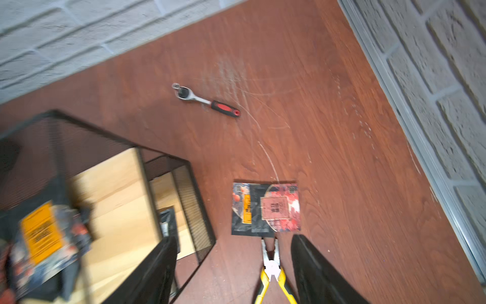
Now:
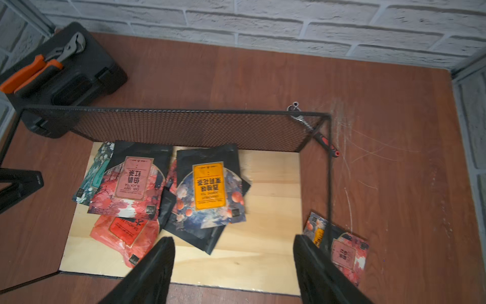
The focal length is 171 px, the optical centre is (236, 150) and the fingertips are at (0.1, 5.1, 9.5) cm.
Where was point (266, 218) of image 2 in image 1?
[119, 233]
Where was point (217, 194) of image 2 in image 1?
[52, 237]
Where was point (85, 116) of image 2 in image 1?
out of view
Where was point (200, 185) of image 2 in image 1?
[31, 238]
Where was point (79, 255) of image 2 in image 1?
out of view
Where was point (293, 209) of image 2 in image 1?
[140, 210]
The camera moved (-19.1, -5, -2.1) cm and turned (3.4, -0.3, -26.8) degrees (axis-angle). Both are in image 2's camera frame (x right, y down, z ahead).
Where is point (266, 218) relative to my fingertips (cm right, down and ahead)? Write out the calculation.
Same point in image 1: (119, 233)
Lens distortion: small
With the camera's turn undone = (119, 233) rotated by (-3.4, 0.3, 26.8) degrees = (90, 182)
Shift in x = 90 - 266 = -176 px
Pixels from centre = 90 - 236 = -146 px
Depth = (focal length * move right - pixels from centre * move ahead) / shift = (171 * (-19.1) - (-146) * (-2.1)) / (-176) = (-3266.1 - 306.6) / (-176) = -3572.7 / (-176) = 20.3 cm
Right of the camera ≈ 3.5 cm
Down from the camera ≈ 7.6 cm
Offset = (right, down, depth) - fingertips = (3.5, 7.6, 20.3) - (0.1, 5.1, 9.5) = (3.4, 2.5, 10.8) cm
Between the fingers? no
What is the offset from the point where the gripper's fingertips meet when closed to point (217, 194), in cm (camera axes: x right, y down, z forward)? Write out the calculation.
Same point in image 1: (52, 237)
Lens distortion: small
With the camera's turn undone = (52, 237) rotated by (-3.4, 0.3, 26.8) degrees = (29, 155)
Shift in x = 29 - 217 = -188 px
Pixels from centre = 29 - 236 = -207 px
Depth = (focal length * move right - pixels from centre * move ahead) / shift = (171 * (-19.1) - (-207) * (-2.1)) / (-188) = (-3266.1 - 434.7) / (-188) = -3700.8 / (-188) = 19.7 cm
Right of the camera ≈ -2.2 cm
Down from the camera ≈ 4.7 cm
Offset = (right, down, depth) - fingertips = (-2.2, 4.7, 19.7) - (0.1, 5.1, 9.5) = (-2.3, -0.4, 10.2) cm
Between the fingers? no
